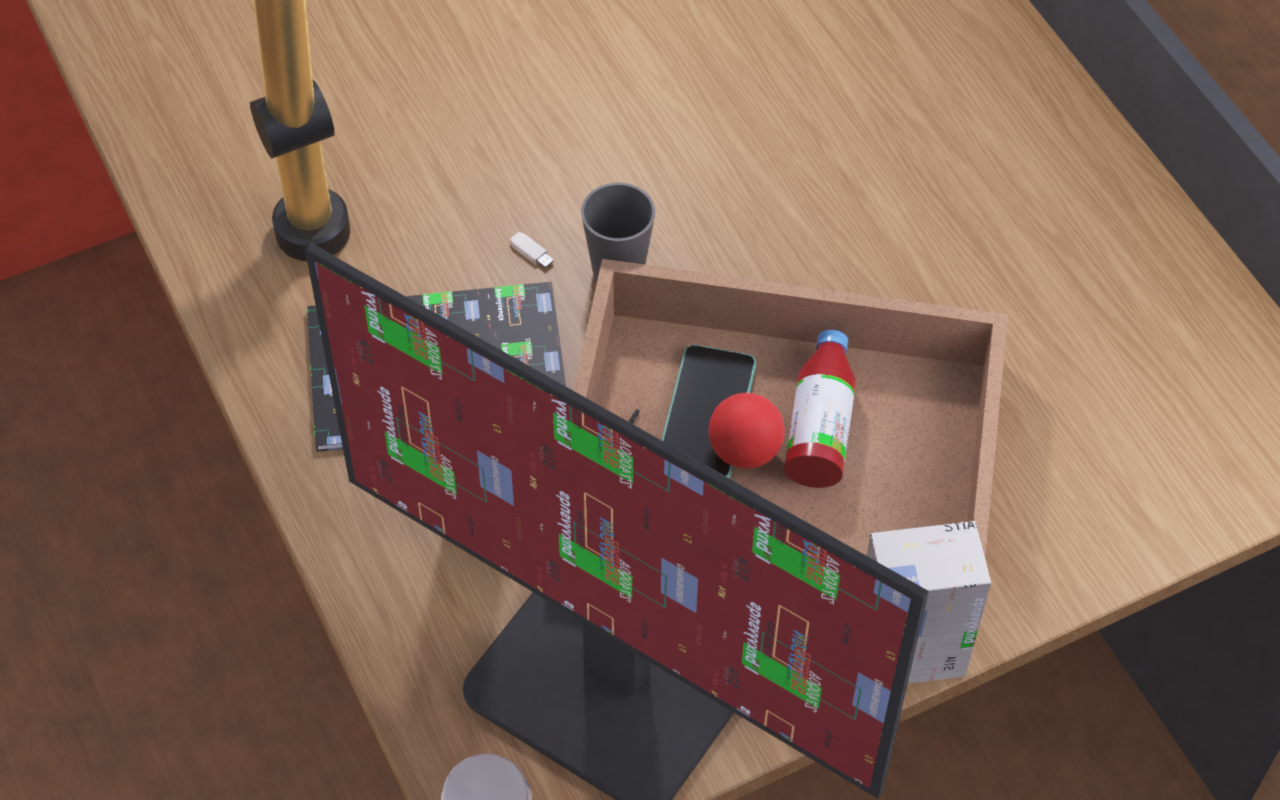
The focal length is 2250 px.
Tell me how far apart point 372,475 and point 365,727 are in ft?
3.279

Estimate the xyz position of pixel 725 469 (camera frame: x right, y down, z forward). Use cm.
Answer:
(8.2, 6.7, 216.3)

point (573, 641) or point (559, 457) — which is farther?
point (573, 641)

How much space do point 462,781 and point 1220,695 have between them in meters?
1.225

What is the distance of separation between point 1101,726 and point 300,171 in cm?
133.7

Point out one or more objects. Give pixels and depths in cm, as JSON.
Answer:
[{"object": "bottle", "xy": [821, 415], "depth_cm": 214.1}, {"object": "plug", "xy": [531, 250], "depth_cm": 231.1}]

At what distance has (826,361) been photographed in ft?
7.141

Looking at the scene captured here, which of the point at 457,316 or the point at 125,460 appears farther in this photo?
the point at 125,460

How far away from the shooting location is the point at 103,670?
2.960 m

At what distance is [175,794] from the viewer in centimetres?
286.2

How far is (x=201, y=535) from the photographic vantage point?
3.075m

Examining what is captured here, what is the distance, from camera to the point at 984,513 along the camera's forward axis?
2063mm

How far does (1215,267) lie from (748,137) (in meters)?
0.506

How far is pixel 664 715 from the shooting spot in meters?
2.018

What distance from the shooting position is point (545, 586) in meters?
1.944

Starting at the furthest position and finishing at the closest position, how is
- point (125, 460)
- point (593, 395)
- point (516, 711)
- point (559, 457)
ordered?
point (125, 460) > point (593, 395) > point (516, 711) > point (559, 457)

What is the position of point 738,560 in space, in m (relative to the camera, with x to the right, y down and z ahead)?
(0.074, 0.121, 1.701)

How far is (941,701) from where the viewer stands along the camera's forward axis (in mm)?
2066
